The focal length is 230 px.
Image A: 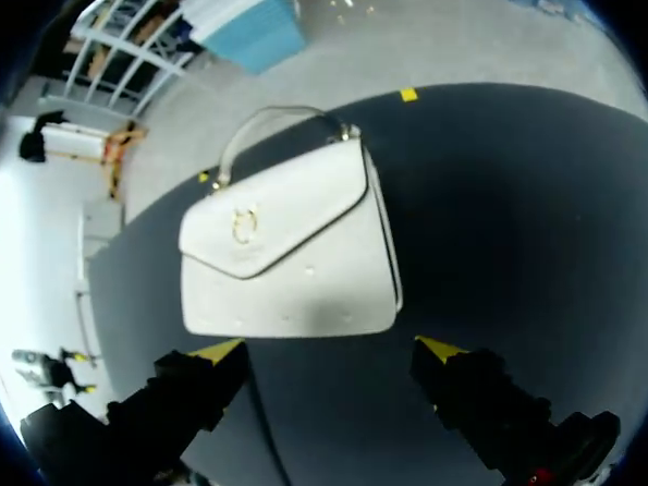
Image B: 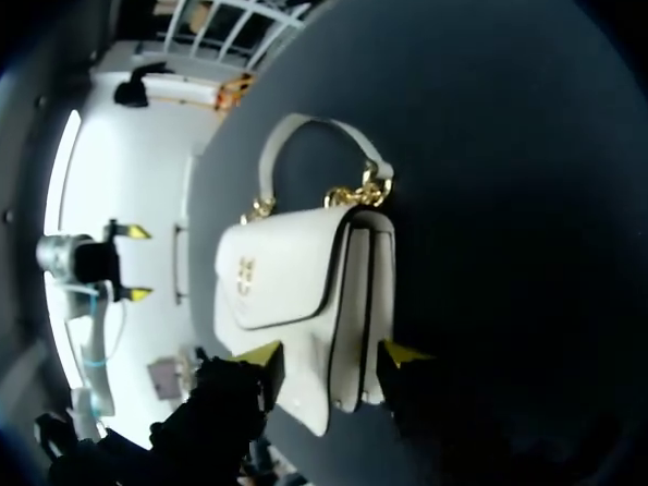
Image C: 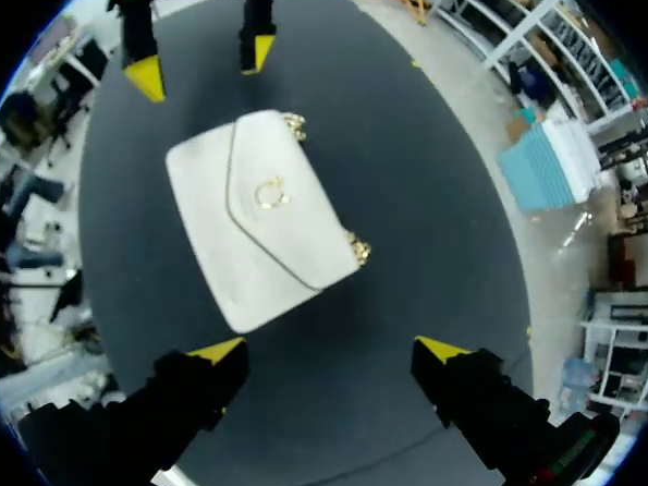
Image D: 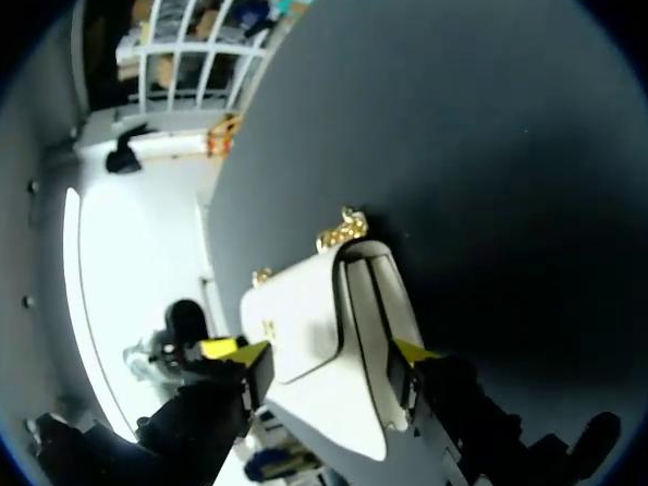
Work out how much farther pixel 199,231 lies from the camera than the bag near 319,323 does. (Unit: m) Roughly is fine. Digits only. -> 2.23
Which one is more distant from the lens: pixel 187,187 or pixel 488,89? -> pixel 187,187
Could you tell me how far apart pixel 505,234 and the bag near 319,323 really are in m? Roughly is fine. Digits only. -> 0.10
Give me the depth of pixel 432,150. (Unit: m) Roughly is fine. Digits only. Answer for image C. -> 0.30
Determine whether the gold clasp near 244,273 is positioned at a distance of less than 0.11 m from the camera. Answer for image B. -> No
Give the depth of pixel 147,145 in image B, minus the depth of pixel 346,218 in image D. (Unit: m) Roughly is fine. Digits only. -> 1.72
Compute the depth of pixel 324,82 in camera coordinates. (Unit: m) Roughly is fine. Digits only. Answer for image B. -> 0.20
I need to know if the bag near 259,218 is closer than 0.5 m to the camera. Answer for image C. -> Yes
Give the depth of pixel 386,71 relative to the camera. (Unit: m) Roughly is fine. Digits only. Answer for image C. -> 0.32
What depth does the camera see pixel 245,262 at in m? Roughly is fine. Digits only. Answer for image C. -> 0.19
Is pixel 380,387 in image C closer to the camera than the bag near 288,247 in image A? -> No
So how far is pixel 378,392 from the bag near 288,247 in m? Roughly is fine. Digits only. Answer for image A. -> 0.16
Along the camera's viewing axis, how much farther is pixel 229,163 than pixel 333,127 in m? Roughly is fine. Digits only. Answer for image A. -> 0.05
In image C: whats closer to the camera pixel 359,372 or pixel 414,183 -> pixel 359,372
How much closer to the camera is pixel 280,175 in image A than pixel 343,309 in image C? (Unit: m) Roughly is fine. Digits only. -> 0.09
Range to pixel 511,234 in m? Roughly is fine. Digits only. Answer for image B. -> 0.09
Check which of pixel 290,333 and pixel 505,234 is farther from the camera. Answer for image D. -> pixel 290,333
